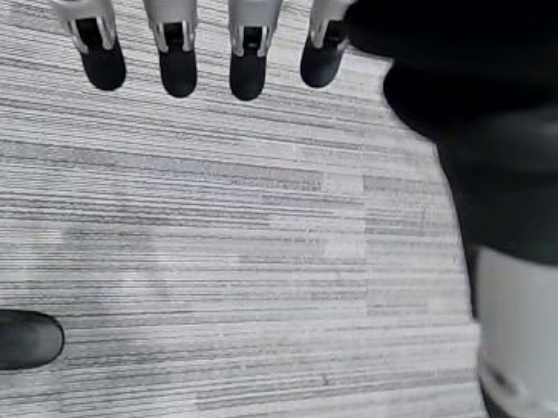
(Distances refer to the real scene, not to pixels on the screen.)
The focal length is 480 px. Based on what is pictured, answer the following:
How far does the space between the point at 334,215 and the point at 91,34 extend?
64.3 cm

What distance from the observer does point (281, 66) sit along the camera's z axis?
75.1 cm

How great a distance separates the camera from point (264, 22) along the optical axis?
0.484 feet

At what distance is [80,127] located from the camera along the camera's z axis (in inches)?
23.56

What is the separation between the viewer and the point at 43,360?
0.543 m

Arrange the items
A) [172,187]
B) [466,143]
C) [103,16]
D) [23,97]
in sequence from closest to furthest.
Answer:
[466,143], [103,16], [23,97], [172,187]

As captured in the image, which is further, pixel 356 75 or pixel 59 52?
pixel 356 75

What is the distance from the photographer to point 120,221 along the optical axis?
613 mm

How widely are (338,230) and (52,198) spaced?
0.425 meters

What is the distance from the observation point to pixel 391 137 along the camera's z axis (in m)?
0.846

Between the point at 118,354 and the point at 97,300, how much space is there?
7.3 cm

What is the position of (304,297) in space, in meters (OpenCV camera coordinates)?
(0.037, 0.133, 0.733)

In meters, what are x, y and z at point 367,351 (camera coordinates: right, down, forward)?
(0.137, 0.224, 0.778)

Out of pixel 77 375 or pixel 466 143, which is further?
pixel 77 375

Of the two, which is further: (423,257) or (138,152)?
(423,257)

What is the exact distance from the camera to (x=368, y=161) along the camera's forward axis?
0.818m

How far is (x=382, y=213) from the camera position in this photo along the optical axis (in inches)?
32.27

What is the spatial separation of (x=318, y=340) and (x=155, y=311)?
0.835 feet

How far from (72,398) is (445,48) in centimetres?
63.4

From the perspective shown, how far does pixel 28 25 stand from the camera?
0.580 meters

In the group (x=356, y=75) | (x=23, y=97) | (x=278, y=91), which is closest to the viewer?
(x=23, y=97)

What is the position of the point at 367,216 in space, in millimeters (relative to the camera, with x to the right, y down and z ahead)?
(144, 12, 805)

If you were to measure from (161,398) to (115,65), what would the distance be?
541mm
